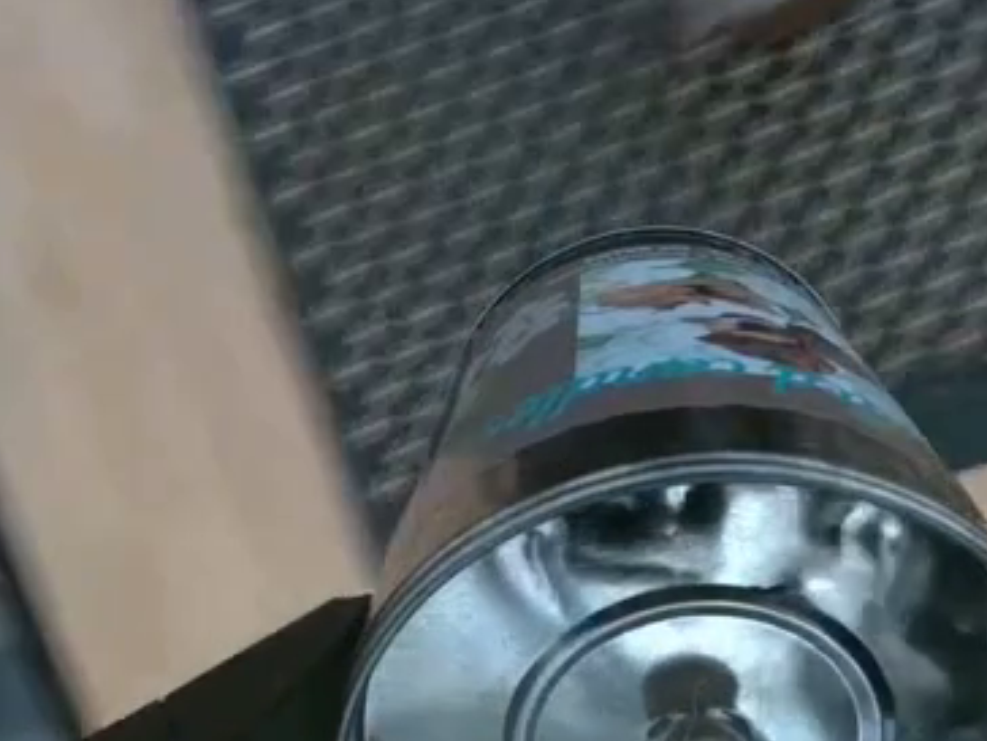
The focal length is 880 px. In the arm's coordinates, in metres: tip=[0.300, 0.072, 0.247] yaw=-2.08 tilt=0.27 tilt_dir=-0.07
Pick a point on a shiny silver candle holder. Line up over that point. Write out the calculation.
Shiny silver candle holder: at (711, 671)
Spot straight below the gripper: (682, 624)
Offset right in the picture ~ 0.003 m
Offset up in the picture ~ 0.002 m
Picture right, in the arm's axes = (cos(yaw), sin(yaw)) = (cos(-2.08), sin(-2.08)) = (-0.487, -0.873)
Picture up, in the arm's axes = (-sin(yaw), cos(yaw)) = (0.873, -0.487)
Move = offset right * picture right + offset up * picture up = 0.003 * (-0.487, -0.873) + 0.002 * (0.873, -0.487) = (0.000, -0.004) m
Target = tip + move = (0.300, 0.072) + (0.000, -0.004) = (0.300, 0.068) m
Distance to move = sqrt(0.000**2 + (-0.004)**2) = 0.004 m
Lined up already (within 0.02 m)? 0.004 < 0.02, so yes
